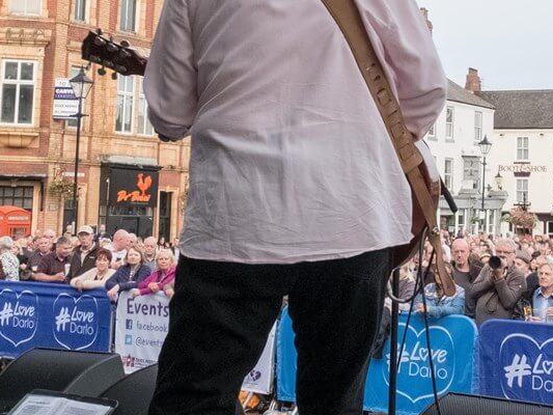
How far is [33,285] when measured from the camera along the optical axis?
11.4m

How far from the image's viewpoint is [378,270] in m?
2.25

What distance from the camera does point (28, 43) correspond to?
3164 centimetres

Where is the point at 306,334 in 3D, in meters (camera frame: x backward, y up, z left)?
(-2.34, -0.26, -0.06)

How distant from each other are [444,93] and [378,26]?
0.73 feet

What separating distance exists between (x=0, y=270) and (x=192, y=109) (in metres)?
11.4

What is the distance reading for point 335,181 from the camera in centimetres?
215

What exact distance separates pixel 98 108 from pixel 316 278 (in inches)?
1197

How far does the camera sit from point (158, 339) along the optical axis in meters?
10.3

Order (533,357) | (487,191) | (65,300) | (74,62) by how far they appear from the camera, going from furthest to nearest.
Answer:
(487,191) > (74,62) > (65,300) > (533,357)

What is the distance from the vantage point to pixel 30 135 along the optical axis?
103 feet

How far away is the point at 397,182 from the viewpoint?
2.27m

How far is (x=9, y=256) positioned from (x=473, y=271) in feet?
19.7

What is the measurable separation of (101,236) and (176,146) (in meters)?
10.5

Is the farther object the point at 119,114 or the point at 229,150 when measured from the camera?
the point at 119,114

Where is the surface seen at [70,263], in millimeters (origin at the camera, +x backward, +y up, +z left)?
(-14558, -701, 2581)

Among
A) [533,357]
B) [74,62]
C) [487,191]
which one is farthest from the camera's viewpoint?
[487,191]

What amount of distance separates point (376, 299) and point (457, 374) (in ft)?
21.1

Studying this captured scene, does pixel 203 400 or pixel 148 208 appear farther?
pixel 148 208

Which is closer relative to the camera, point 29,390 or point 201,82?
point 201,82

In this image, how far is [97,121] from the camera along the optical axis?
105 ft

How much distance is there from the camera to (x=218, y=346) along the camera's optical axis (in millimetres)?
2195

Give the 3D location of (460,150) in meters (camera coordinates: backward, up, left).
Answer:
(-57.31, 2.92, -9.46)
